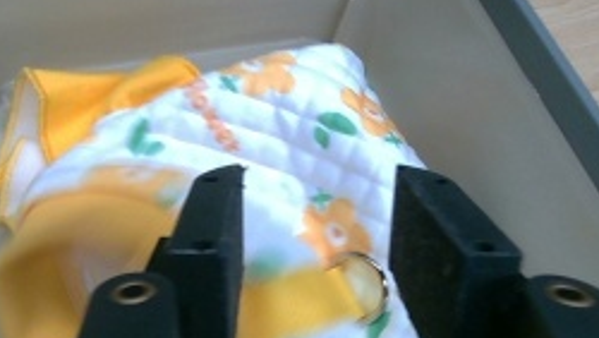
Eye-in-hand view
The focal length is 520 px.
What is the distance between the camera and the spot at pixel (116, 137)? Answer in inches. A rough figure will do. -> 6in
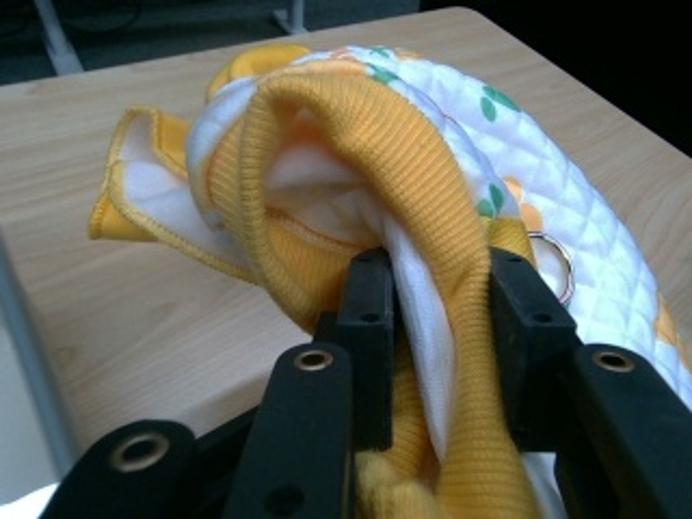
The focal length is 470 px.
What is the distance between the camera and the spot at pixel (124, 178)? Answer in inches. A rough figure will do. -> 5in
